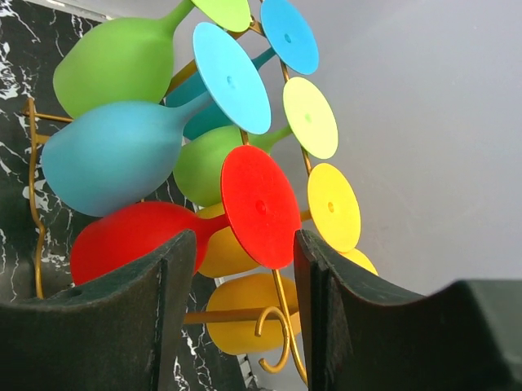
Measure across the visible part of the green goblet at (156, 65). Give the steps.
Physical size ≈ 5.8 cm
Edge pixels: (143, 18), (164, 93)
Apparent size = √((164 − 143)² + (93 − 18)²) = 78 px
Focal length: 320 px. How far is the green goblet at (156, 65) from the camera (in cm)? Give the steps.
Depth = focal length × physical size / apparent size = 320 × 5.8 / 78 = 23.8 cm
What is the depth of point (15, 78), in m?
0.420
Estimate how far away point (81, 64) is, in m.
0.243
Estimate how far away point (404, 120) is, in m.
0.376
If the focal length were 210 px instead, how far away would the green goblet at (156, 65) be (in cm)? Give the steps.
Depth = focal length × physical size / apparent size = 210 × 5.8 / 78 = 15.6 cm
